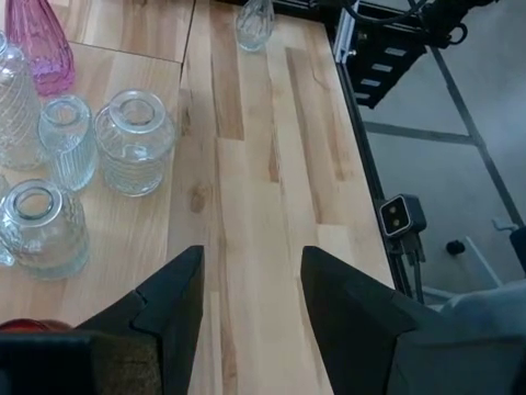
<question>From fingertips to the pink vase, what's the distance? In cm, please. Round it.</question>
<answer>37 centimetres</answer>
